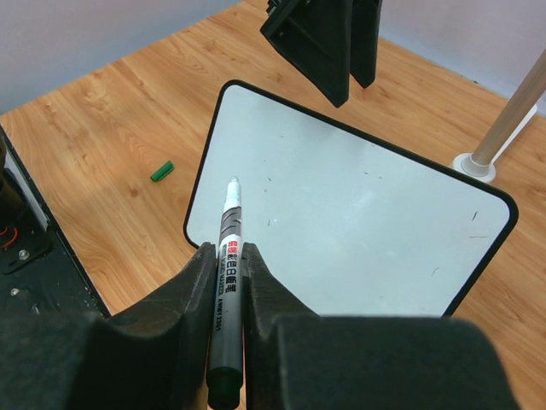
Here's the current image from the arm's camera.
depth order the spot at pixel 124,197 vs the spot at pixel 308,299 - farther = the spot at pixel 124,197
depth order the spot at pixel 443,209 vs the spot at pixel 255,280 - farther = the spot at pixel 443,209
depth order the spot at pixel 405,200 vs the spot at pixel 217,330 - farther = the spot at pixel 405,200
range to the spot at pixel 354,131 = 0.337 m
